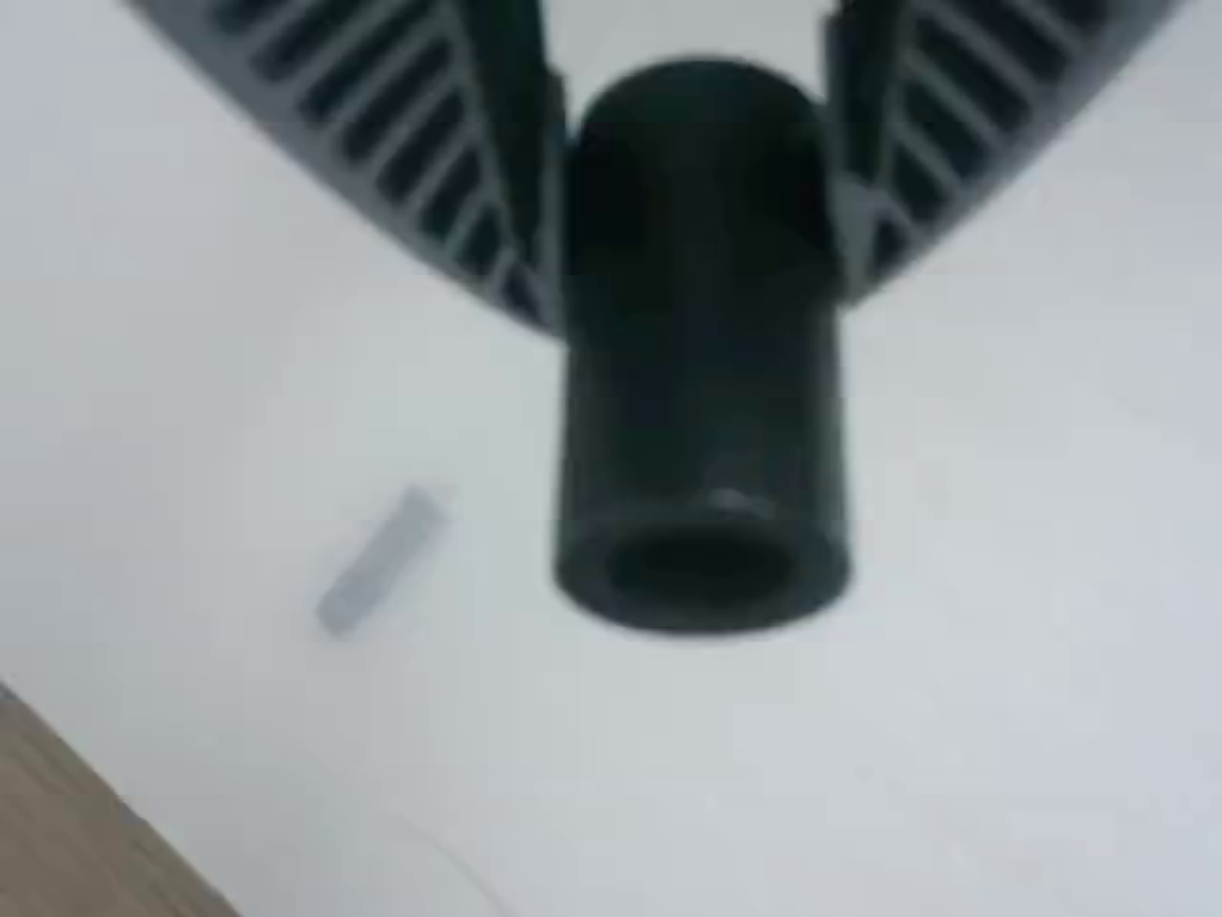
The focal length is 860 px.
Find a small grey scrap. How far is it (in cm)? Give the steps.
Position in the image: (377, 558)
Edge pixels: (329, 630), (432, 499)
Span in the image = sqrt((432 - 329)**2 + (630 - 499)**2) = 167 px
Real span ~ 4.9 cm
Depth = focal length * real span / span in the image = 860 * 4.9 / 167 = 25.2 cm
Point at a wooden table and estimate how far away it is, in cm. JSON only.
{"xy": [58, 824], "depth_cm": 25.6}
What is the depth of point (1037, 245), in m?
0.266
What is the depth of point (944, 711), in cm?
28.4
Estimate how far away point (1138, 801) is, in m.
0.295
